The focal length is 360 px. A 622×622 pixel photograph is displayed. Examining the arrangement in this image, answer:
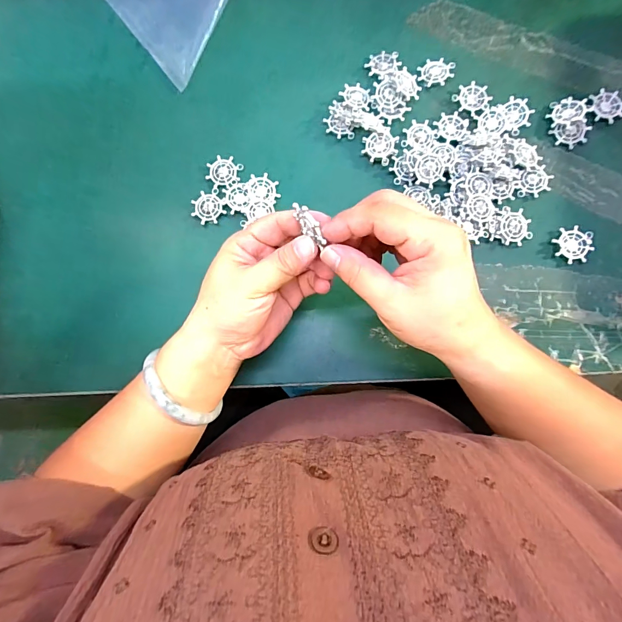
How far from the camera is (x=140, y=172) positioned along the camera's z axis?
35.6 centimetres

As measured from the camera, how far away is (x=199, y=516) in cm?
18.8

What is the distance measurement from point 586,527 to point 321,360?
0.654 feet

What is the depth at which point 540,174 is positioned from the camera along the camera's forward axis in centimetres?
32.7

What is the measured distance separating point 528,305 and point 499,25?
276 millimetres

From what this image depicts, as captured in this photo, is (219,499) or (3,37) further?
(3,37)

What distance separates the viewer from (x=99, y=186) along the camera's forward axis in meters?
0.356

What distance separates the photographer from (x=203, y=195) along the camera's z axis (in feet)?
1.121

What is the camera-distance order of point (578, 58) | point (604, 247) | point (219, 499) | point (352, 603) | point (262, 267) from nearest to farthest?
point (352, 603), point (219, 499), point (262, 267), point (604, 247), point (578, 58)

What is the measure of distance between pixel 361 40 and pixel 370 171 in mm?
141

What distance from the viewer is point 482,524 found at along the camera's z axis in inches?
6.89

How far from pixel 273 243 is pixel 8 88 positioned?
1.195 ft

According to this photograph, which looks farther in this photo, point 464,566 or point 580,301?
point 580,301

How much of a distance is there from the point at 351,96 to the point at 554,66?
7.79 inches

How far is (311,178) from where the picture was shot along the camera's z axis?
34.4cm

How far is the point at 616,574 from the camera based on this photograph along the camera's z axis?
0.509 feet

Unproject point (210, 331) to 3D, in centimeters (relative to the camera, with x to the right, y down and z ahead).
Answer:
(-6.7, 1.4, 24.3)

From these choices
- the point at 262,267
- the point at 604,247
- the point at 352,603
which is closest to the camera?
the point at 352,603

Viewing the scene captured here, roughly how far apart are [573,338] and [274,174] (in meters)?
0.303

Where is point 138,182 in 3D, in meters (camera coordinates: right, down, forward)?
(-0.169, -0.125, 0.354)

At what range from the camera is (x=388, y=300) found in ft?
0.688

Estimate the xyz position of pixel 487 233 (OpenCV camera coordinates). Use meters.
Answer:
(0.154, -0.068, 0.317)

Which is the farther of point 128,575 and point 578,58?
point 578,58
